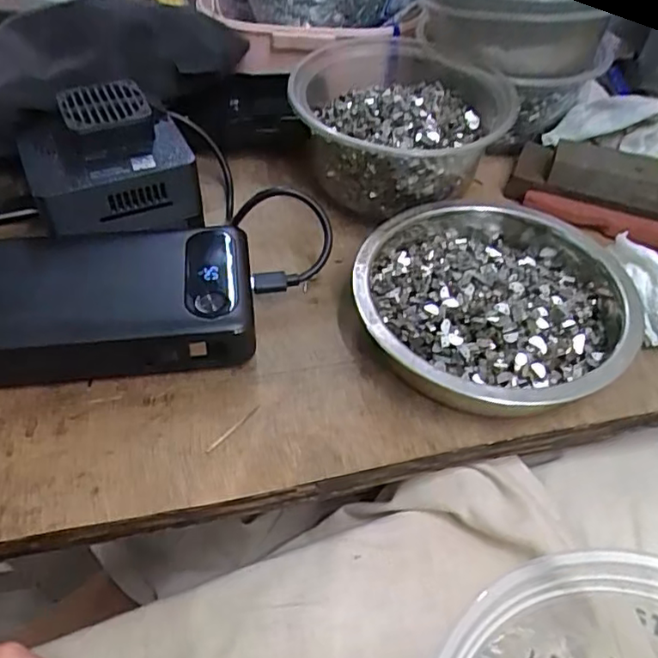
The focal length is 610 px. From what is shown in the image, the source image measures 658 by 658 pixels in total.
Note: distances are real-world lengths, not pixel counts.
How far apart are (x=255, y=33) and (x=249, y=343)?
0.216 meters

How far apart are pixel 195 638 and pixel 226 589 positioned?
2.1cm

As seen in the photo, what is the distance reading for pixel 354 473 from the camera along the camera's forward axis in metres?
0.236

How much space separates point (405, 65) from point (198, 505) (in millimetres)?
271

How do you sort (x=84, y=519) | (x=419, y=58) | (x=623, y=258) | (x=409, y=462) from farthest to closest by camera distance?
(x=419, y=58) > (x=623, y=258) > (x=409, y=462) > (x=84, y=519)

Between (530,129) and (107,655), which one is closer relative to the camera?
(107,655)

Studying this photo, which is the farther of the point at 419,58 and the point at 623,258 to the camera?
the point at 419,58

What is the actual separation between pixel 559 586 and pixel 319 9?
339 mm

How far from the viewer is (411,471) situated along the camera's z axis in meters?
0.246

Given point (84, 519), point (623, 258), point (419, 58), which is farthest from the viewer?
point (419, 58)

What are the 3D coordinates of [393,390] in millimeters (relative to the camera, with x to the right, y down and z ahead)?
(28, 26, 262)

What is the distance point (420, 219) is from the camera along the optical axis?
30.5 centimetres

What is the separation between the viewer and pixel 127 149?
29.5 centimetres

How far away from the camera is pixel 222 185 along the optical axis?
35.3 cm

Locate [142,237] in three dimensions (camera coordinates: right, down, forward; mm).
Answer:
(-89, -44, 289)

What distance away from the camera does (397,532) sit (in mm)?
257

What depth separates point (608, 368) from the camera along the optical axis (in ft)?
0.779

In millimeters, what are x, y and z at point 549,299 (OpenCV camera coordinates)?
(96, -13, 264)

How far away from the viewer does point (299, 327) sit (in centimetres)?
28.5

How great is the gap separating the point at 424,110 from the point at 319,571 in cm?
22.4

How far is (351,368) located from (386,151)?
0.338 ft

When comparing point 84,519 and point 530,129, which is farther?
point 530,129

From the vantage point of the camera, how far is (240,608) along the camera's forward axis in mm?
230
